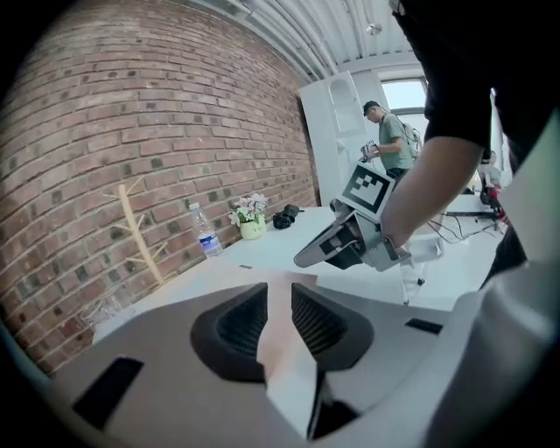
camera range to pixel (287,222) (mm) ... 618
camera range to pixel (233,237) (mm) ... 611
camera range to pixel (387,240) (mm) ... 162
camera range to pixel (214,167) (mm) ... 529
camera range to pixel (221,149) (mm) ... 548
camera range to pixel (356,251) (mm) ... 201
